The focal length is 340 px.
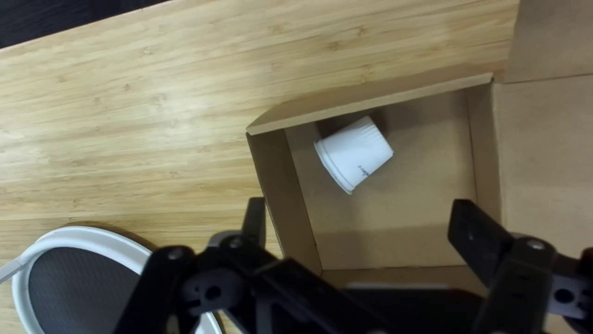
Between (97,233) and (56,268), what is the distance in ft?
0.322

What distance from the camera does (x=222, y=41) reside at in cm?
28.2

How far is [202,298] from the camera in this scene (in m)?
0.112

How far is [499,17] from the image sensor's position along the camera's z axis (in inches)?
8.91

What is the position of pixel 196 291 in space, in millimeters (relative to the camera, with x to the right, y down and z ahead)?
(-32, 40, 110)

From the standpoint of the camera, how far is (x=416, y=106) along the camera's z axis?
262 millimetres

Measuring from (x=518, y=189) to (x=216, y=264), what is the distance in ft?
0.569

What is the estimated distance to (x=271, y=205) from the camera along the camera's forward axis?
255mm

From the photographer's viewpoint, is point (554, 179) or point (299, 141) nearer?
point (554, 179)

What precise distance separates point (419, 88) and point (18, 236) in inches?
20.44

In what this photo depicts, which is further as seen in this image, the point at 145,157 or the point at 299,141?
the point at 145,157

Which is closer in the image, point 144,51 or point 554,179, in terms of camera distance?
point 554,179

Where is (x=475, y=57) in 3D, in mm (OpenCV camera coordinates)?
(125, -78, 238)

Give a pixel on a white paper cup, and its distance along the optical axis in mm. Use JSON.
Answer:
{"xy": [355, 156], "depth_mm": 246}

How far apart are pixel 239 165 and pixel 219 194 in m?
0.041

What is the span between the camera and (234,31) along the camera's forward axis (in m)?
0.276

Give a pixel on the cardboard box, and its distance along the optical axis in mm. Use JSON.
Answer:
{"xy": [287, 199], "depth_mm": 284}

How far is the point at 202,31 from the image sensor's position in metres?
0.283

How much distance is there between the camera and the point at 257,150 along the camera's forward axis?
0.798ft
